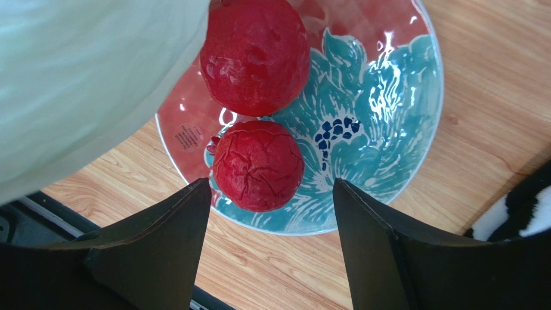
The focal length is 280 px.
distance from camera to the red-and-teal plate near column 382, row 116: 20.7 centimetres
farther one between pixel column 525, row 158 and pixel column 299, row 260: Pixel column 299, row 260
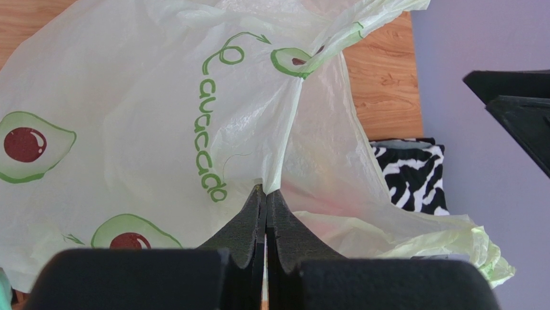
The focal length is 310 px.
distance from camera to the plastic bag near column 138, row 123: 20.5 centimetres
farther one between pixel column 515, row 6 and pixel column 3, row 46: Pixel column 515, row 6
